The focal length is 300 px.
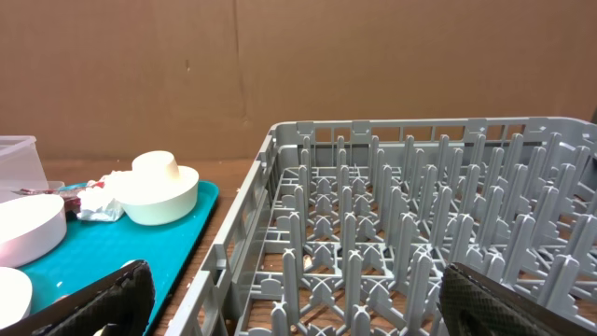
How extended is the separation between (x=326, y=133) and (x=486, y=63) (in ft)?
1.044

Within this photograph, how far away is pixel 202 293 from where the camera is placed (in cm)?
20.2

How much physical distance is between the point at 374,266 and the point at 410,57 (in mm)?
391

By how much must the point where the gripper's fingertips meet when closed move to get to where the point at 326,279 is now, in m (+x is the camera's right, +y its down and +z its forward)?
(0.031, 0.079, 0.210)

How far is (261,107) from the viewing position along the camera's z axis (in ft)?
1.968

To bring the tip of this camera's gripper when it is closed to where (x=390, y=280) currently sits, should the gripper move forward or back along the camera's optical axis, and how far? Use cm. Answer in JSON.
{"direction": "forward", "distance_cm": 21.2}

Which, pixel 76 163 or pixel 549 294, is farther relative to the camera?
pixel 76 163

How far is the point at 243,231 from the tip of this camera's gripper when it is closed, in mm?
200

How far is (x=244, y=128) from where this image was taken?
622mm

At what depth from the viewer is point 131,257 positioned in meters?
0.379

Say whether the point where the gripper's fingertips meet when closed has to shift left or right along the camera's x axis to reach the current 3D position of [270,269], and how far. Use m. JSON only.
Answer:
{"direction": "left", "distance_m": 0.028}

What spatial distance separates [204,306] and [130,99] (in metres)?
0.534

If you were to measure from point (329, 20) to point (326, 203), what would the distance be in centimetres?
32.0

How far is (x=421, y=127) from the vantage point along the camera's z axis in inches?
18.83

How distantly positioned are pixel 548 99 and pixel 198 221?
0.661 m

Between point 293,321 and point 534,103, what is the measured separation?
59.9 centimetres

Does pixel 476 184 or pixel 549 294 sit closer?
pixel 549 294

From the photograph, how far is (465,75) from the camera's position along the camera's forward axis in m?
0.551

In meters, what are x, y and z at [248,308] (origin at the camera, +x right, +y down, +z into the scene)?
(-0.047, 0.140, 0.297)

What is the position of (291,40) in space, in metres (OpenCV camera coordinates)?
(-0.008, -0.226, 0.541)

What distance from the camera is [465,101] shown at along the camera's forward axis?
1.876ft

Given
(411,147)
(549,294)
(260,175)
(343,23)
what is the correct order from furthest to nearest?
(343,23)
(411,147)
(260,175)
(549,294)

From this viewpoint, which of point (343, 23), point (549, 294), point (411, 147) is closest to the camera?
point (549, 294)

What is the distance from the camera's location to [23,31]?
568 mm

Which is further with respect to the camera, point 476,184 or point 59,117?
point 59,117

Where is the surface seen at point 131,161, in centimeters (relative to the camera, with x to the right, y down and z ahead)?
(-36.4, -1.3, 66.9)

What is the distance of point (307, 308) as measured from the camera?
292mm
